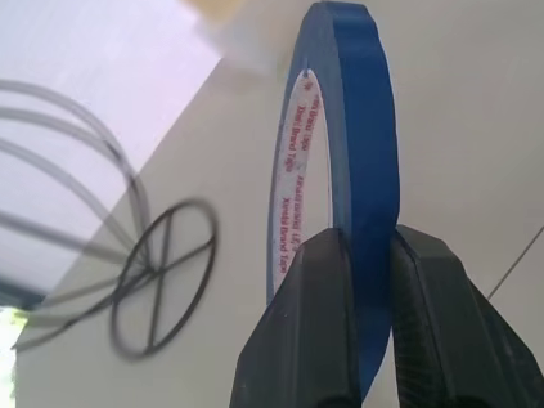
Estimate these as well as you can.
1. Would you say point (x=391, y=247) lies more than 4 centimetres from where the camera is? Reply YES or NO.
YES
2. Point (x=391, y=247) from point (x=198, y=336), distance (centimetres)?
30.2 centimetres
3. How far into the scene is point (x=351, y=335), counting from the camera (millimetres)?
65 millimetres
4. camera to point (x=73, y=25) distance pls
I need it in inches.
22.7 inches
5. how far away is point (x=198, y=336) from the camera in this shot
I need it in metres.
0.364 metres
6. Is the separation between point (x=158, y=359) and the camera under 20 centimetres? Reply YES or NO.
NO
